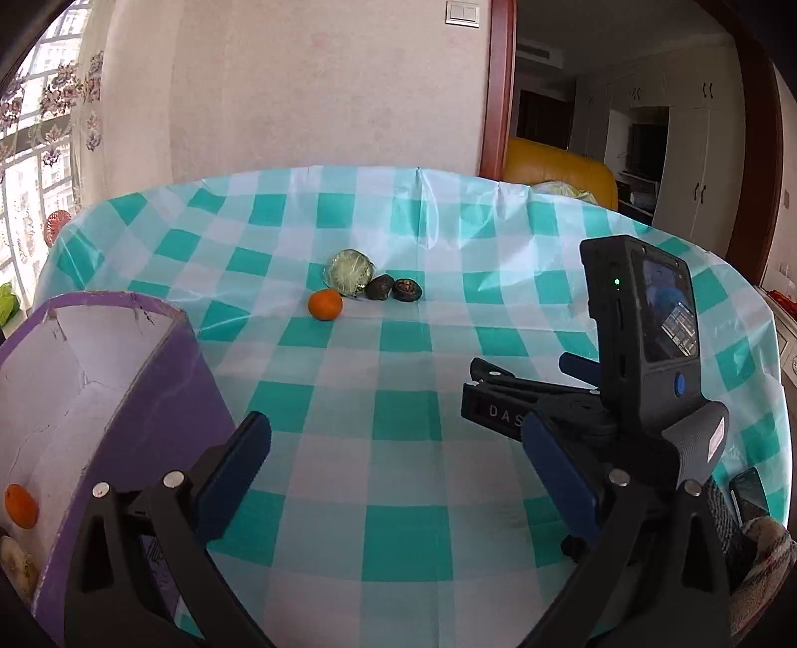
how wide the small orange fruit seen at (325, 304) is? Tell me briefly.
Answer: Close to 0.042 m.
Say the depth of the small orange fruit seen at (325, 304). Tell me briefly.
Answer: It's 0.350 m away.
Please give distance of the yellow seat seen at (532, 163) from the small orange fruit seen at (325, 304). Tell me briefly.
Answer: roughly 1.304 m
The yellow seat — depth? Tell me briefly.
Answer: I'd say 1.168 m.
